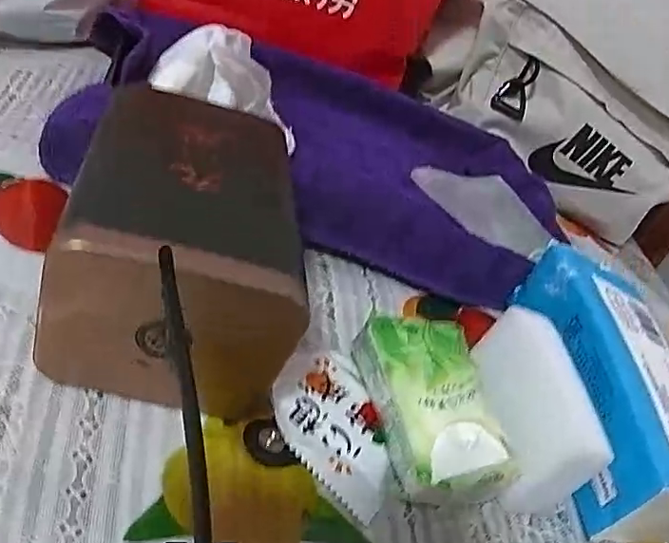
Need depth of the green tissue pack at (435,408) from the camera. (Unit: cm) It's roughly 21.5 cm from the lens.
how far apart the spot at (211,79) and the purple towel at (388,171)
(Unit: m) Around 0.153 m.
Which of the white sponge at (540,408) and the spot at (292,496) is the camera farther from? That would be the white sponge at (540,408).
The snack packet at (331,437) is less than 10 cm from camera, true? no
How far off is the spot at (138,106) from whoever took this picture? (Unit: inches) About 8.7 in from the camera.
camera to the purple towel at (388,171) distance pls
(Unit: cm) It's about 42.1 cm away.
